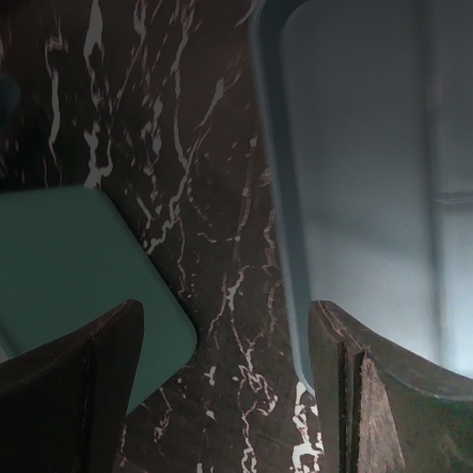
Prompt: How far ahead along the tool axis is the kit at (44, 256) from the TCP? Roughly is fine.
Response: 0.07 m

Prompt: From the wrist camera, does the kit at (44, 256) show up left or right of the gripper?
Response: left

